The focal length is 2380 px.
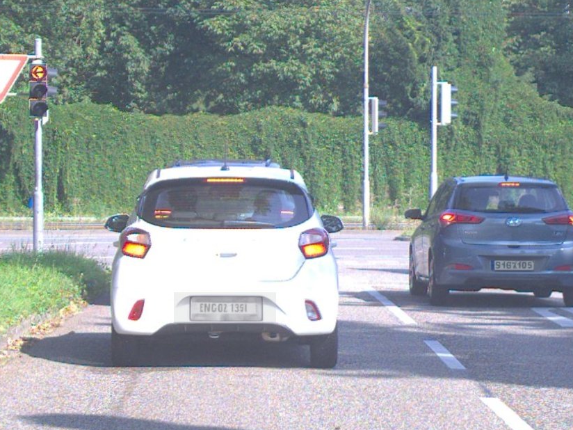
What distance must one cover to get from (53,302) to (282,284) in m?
6.38

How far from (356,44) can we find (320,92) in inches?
71.7

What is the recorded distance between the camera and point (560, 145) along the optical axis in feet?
231

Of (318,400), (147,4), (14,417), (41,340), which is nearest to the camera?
(14,417)

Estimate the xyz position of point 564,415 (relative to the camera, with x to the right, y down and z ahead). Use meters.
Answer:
(1.69, 1.21, 14.45)

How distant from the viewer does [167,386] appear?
53.7 feet

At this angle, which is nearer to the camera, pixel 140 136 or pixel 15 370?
pixel 15 370

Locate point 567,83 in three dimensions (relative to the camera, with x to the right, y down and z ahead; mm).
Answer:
(9190, -4282, 77889)

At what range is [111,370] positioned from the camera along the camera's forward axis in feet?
56.9

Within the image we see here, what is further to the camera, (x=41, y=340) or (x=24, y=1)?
(x=24, y=1)

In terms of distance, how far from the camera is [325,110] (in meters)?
69.7

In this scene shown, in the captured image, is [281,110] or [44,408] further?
[281,110]

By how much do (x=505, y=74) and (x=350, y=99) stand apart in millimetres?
4907

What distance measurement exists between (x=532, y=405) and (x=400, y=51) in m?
55.6

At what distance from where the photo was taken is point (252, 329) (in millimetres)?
17132

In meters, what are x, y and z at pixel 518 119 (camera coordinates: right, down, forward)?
(6.87, -2.81, 70.47)

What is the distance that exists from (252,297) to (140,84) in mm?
59403

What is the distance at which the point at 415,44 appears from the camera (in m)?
70.0

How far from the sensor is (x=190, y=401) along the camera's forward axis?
15.3m

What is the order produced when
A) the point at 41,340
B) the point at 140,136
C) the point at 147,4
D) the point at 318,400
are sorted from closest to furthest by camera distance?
1. the point at 318,400
2. the point at 41,340
3. the point at 140,136
4. the point at 147,4

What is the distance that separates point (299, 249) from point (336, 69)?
54833 mm

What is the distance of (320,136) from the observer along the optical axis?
6937 cm

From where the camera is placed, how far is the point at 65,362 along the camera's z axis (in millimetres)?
17990
